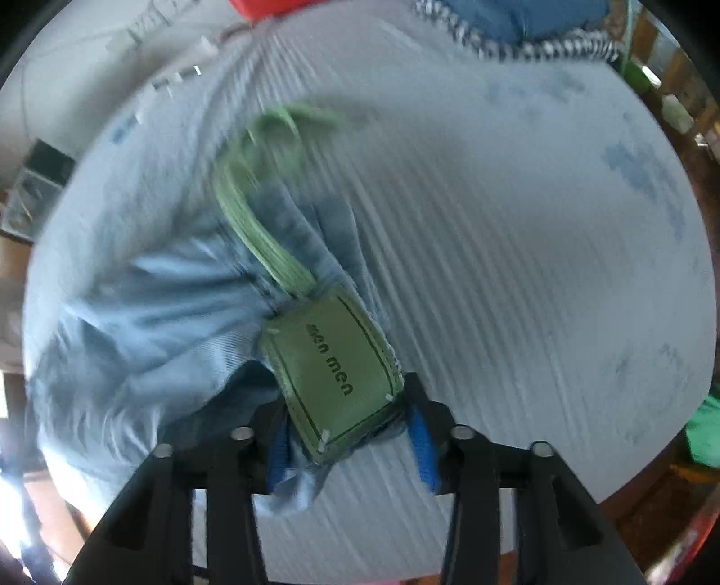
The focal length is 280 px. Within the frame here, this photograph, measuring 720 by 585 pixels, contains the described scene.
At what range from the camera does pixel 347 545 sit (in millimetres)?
143

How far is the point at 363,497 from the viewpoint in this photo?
0.147 meters

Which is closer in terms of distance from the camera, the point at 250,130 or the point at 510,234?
the point at 510,234

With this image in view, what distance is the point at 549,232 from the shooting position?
14.8 centimetres

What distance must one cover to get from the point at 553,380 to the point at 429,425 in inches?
4.45

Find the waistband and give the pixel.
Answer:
[227, 358]

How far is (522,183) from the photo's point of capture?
156 millimetres

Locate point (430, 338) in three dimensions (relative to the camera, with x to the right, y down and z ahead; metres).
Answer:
(0.043, 0.018, 0.156)

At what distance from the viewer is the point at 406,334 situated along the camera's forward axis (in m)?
0.159

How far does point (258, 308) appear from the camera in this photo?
135mm

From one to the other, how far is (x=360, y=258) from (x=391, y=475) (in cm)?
13.4

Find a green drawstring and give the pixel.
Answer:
(256, 224)

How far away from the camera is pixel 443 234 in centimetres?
16.3

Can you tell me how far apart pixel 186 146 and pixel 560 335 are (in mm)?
386

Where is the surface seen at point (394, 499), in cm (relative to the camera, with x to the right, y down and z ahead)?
(2.4, 12.0, 14.3)

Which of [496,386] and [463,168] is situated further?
[463,168]

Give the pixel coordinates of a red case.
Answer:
(266, 9)

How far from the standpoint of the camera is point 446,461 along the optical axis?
0.070 metres

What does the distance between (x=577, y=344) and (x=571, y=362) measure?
0.039 feet

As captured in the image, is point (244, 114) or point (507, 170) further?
point (244, 114)
